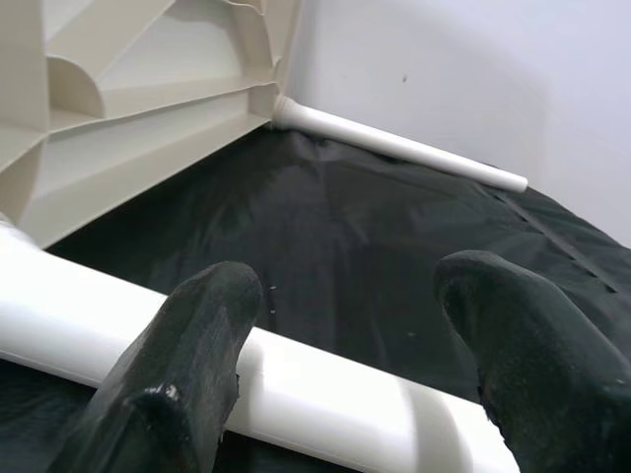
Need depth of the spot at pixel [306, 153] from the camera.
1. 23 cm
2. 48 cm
2
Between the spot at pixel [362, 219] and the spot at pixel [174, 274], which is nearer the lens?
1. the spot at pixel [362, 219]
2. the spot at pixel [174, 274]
2
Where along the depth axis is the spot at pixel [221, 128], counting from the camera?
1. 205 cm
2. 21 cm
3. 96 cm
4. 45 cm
4
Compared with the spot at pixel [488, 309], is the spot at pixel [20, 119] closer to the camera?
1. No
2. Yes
1
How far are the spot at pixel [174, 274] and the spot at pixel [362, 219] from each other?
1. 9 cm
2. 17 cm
2
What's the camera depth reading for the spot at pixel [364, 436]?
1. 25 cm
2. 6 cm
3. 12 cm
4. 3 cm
3
